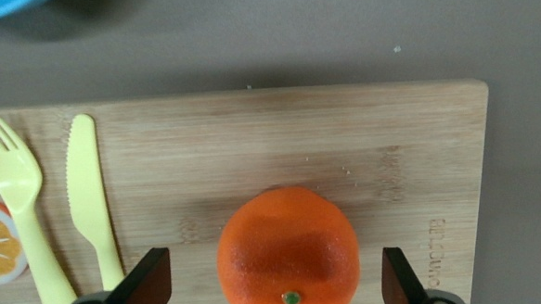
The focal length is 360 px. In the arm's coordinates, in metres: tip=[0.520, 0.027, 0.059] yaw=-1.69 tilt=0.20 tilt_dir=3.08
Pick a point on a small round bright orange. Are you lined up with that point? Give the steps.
Small round bright orange: pixel (289, 261)
Where the gripper would land: (277, 252)
Gap right in the image ≈ 0.006 m
Gap up in the image ≈ -0.004 m
Image right, in the arm's axes = (cos(yaw), sin(yaw)) = (cos(-1.69), sin(-1.69)) = (-0.119, -0.993)
Image up, in the arm's axes = (-sin(yaw), cos(yaw)) = (0.993, -0.119)
Move = gap right · image right + gap up · image up = 0.006 · (-0.119, -0.993) + (-0.004) · (0.993, -0.119) = (-0.005, -0.005) m
Target = tip + move = (0.520, 0.027) + (-0.005, -0.005) = (0.515, 0.022) m
Length of the move = √((-0.005)² + (-0.005)²) = 0.007 m
Lined up (within 0.02 m)? 0.007 < 0.02, so yes
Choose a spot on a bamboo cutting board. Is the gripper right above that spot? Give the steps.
Bamboo cutting board: pixel (408, 145)
Where the gripper would land: (277, 252)
Gap right in the image ≈ 0.076 m
Gap up in the image ≈ 0.031 m
Image right, in the arm's axes = (cos(yaw), sin(yaw)) = (cos(-1.69), sin(-1.69)) = (-0.119, -0.993)
Image up, in the arm's axes = (-sin(yaw), cos(yaw)) = (0.993, -0.119)
Move = gap right · image right + gap up · image up = 0.076 · (-0.119, -0.993) + 0.031 · (0.993, -0.119) = (0.022, -0.079) m
Target = tip + move = (0.520, 0.027) + (0.022, -0.079) = (0.542, -0.052) m
Length of the move = √(0.022² + (-0.079)²) = 0.082 m
Lined up (within 0.02 m)? 0.082 ≥ 0.02, so no
